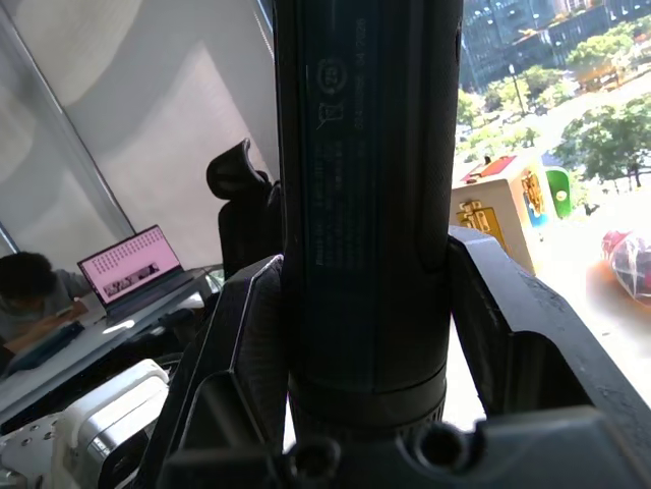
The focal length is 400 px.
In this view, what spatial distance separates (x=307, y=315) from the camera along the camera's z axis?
0.260 feet

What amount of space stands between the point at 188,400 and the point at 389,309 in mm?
38

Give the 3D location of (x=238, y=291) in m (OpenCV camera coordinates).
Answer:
(-0.017, 0.009, 0.078)

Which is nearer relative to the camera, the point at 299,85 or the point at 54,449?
the point at 299,85

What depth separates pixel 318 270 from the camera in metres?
0.075

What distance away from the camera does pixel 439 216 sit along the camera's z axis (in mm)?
74

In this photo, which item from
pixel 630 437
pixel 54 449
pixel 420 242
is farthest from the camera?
pixel 54 449

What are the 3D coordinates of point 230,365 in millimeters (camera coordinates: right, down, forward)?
(-15, 19, 61)

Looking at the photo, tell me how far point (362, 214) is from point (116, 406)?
0.178 m

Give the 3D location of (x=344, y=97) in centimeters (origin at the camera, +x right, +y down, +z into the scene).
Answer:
(0.3, -2.4, 6.5)

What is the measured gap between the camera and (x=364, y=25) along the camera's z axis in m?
0.061

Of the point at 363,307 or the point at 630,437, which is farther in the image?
the point at 363,307

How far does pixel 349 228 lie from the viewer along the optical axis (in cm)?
7.1

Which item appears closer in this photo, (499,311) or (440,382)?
(499,311)

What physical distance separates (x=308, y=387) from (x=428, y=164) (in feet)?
0.172

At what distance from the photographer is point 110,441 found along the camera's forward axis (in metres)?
0.178

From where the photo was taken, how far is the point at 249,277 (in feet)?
0.270

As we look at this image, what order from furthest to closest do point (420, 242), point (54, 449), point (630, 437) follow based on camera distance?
1. point (54, 449)
2. point (420, 242)
3. point (630, 437)

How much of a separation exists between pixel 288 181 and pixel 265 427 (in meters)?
0.043

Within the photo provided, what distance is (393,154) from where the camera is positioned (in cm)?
6.7

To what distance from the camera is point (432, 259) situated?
0.246 feet
